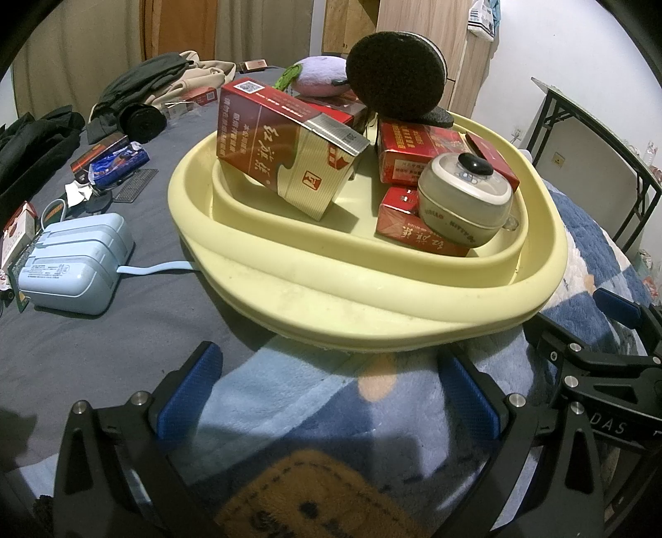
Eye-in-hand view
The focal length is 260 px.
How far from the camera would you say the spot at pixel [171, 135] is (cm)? From the lens, the spot at pixel [171, 135] is about 24.2 cm away.
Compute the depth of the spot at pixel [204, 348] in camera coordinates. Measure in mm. In camera coordinates, the spot at pixel [204, 348] has a depth of 90 mm.
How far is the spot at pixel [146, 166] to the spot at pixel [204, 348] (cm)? The segment joining the spot at pixel [146, 166] and the spot at pixel [204, 348] has a length of 23.4 cm.
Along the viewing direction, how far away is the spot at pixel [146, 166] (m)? The distance between the lens and the spot at pixel [146, 166] is 0.202 m.
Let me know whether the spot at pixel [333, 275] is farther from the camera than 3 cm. yes
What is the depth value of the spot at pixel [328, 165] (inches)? The camera sees the spot at pixel [328, 165] at a depth of 4.5 in.
